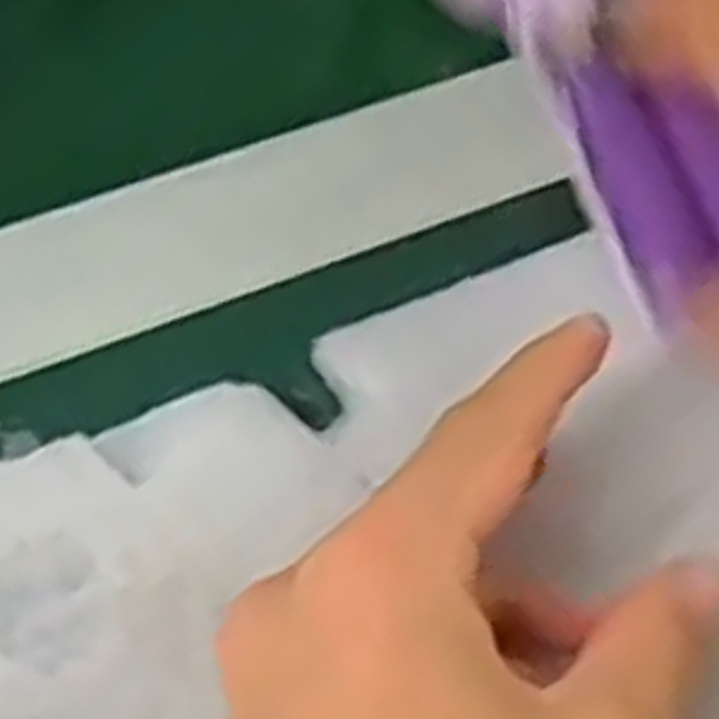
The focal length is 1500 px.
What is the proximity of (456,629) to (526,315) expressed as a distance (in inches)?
4.67

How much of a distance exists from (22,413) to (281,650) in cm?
12.1

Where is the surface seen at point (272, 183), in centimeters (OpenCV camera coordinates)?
(-2.2, -4.4, 37.4)

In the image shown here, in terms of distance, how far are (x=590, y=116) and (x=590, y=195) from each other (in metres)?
0.02

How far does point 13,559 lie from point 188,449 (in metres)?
0.04

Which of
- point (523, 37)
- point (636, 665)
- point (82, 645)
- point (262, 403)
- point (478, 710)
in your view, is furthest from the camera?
point (523, 37)

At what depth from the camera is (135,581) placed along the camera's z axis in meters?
0.30

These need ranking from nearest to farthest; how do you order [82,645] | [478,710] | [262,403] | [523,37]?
[478,710] < [82,645] < [262,403] < [523,37]

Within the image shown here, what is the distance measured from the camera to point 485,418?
10.41 inches

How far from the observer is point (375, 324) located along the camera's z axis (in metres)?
0.35

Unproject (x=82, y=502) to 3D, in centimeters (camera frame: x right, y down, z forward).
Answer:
(-5.8, 3.0, 31.3)

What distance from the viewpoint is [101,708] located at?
0.29 meters

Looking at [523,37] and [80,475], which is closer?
[80,475]

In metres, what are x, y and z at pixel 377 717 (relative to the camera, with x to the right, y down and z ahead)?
(0.002, 0.053, 0.225)

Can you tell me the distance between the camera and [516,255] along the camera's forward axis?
35.4 cm

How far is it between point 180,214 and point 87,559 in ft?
0.32

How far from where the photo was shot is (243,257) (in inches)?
14.21

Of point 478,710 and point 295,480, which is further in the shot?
point 295,480

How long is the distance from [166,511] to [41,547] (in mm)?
27

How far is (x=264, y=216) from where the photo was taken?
0.37m

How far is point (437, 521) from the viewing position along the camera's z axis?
249mm

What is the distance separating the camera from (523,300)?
1.125 ft

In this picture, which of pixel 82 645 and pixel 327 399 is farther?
pixel 327 399
